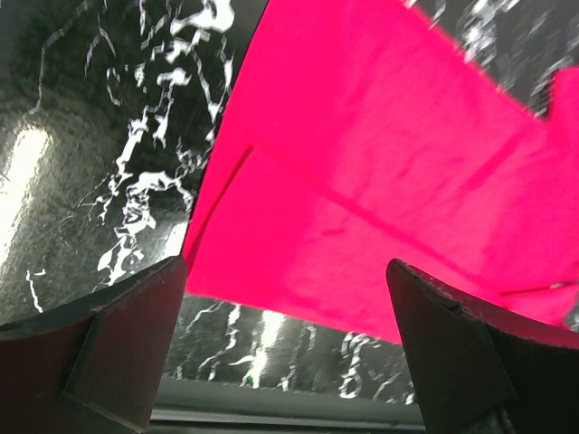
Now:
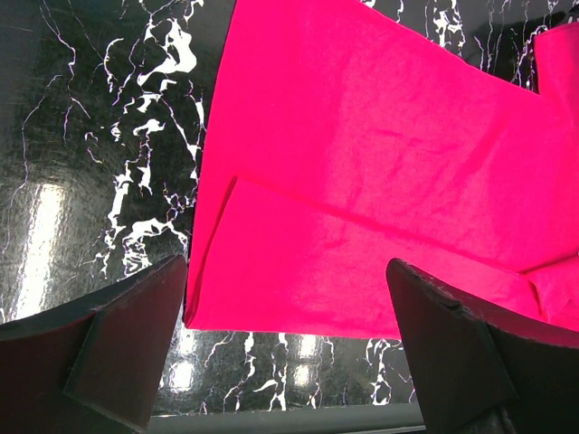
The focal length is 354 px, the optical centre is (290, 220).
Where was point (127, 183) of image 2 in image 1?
[141, 131]
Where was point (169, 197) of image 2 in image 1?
[181, 154]
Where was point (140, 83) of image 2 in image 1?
[173, 32]
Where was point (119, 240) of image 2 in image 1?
[123, 188]
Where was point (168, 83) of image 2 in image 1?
[200, 39]
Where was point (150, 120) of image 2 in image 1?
[177, 69]
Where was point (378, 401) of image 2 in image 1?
[346, 394]
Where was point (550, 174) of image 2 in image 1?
[542, 204]
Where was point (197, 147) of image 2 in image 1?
[218, 109]
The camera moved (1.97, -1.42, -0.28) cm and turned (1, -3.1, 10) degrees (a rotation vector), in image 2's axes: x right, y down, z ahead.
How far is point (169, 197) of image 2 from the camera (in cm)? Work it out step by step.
Same point in image 1: (181, 154)
Lens distortion: small
Without the rotation = (181, 154) rotated by (-1, 3.1, -10) degrees = (193, 179)
Shift in x = 193 - 169 = 24 px
Pixels from centre = 193 - 290 = -97 px
Depth = (focal length * move right - pixels from centre * move ahead) / shift = (354 * 1.97 - (-97) * (-0.28)) / 24 = (697.38 - 27.16) / 24 = 670.22 / 24 = 27.9 cm
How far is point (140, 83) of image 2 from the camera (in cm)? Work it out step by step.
Same point in image 1: (173, 32)
Lens distortion: small
Without the rotation = (173, 32) rotated by (-1, 3.1, -10) degrees = (165, 64)
Shift in x = 165 - 140 = 25 px
Pixels from centre = 165 - 290 = -125 px
Depth = (focal length * move right - pixels from centre * move ahead) / shift = (354 * 1.97 - (-125) * (-0.28)) / 25 = (697.38 - 35) / 25 = 662.38 / 25 = 26.5 cm
